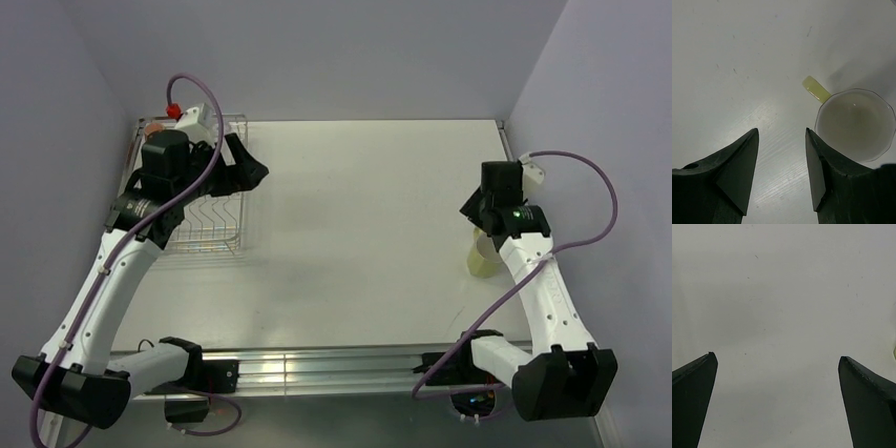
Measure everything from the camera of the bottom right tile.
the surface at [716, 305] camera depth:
44.7 centimetres
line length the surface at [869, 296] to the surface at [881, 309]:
5.4 centimetres
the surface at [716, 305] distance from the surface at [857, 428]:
38.6 centimetres
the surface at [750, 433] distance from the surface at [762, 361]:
13.4 centimetres
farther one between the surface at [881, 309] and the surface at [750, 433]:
The surface at [881, 309]
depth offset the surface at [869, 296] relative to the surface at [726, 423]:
22.6 centimetres
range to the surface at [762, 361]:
47.1 centimetres
